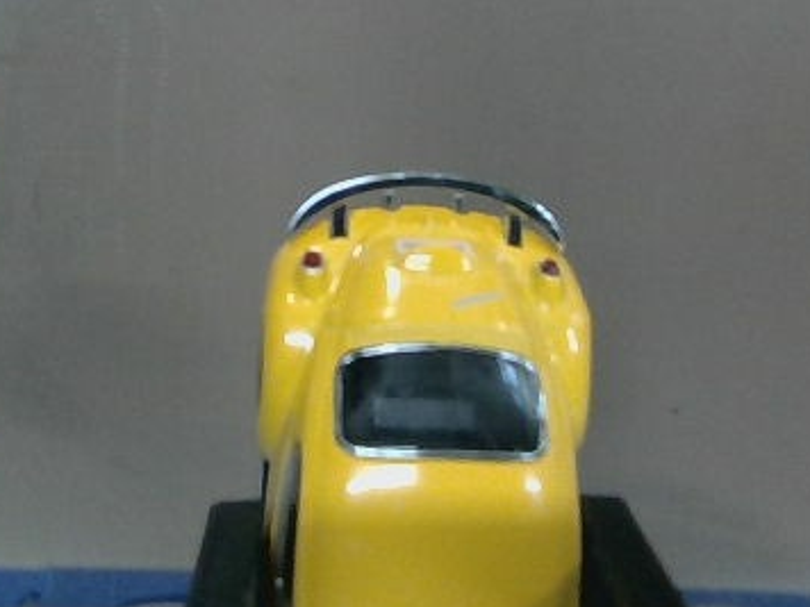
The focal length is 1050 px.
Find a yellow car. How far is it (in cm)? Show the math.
Location: (426, 362)
Edge pixels: (262, 448), (576, 448)
Size in pixels = 576 - 262 = 314 px
Real size ≈ 4.5 cm
Distance from the camera = focal length * real size / size in pixels = 1050 * 4.5 / 314 = 15.0 cm
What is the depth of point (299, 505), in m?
0.13
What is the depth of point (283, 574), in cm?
13.8
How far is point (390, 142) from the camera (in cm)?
22.1
